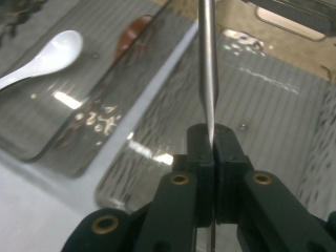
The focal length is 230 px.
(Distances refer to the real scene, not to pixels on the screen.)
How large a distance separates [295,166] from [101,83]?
0.203 meters

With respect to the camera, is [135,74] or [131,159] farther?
[135,74]

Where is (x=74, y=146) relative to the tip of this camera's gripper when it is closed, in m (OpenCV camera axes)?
(-0.094, 0.010, 0.079)

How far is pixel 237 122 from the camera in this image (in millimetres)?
247

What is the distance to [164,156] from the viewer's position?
0.761 ft

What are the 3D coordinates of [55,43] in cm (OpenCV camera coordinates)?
(-12.5, -9.2, 26.5)

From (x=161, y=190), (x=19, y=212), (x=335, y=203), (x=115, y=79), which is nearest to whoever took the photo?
(x=161, y=190)

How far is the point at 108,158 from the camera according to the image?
9.31 inches

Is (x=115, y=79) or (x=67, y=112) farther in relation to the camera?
(x=67, y=112)

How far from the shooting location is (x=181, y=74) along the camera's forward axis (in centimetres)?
21.0

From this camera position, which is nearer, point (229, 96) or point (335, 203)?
point (335, 203)

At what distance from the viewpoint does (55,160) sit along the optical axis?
6.96 inches

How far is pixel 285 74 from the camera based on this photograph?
0.270m

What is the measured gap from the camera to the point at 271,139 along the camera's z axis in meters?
0.238

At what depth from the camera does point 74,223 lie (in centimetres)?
21.4

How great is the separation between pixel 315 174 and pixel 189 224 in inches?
7.66

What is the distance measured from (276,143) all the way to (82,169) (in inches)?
7.85

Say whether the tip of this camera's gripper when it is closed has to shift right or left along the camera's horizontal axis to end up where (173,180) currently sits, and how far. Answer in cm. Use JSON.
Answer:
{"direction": "left", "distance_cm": 1.7}

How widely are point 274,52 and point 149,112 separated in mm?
206

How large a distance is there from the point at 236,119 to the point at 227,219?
0.184m

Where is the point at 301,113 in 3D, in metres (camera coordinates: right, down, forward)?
(0.154, -0.014, 0.250)

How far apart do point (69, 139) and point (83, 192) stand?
0.229 feet

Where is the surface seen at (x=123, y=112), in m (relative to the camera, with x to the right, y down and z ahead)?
(-0.046, -0.014, 0.241)

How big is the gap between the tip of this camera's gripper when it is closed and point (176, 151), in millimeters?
125

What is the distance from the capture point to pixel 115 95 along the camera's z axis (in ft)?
0.685

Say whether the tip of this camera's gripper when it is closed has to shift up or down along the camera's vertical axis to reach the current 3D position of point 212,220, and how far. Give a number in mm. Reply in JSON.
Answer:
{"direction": "down", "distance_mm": 27}

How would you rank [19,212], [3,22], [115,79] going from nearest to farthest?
1. [115,79]
2. [19,212]
3. [3,22]
